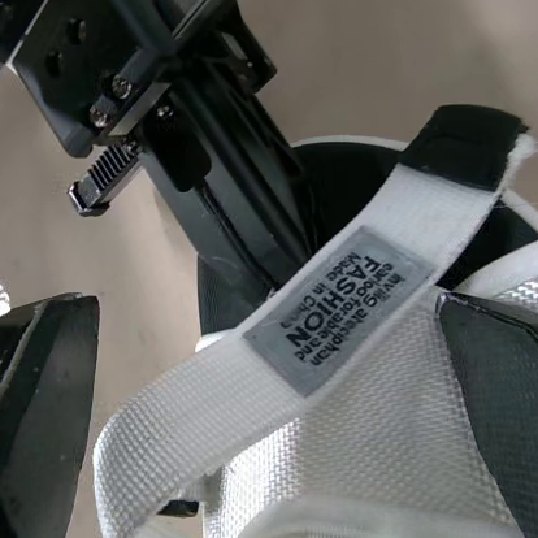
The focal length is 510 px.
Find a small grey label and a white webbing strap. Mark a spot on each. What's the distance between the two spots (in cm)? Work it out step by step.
Small grey label: pixel (312, 333), depth ≈ 9.5 cm
White webbing strap: pixel (251, 382), depth ≈ 9.1 cm
Gap across the image ≈ 1.4 cm
Depth gap = 9.5 − 9.1 = 0.4 cm
Straight-line distance = √(gap across the image² + depth gap²) = √(1.4² + 0.4²) = 1.5 cm
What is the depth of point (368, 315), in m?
0.096
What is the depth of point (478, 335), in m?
0.086
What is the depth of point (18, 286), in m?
0.227
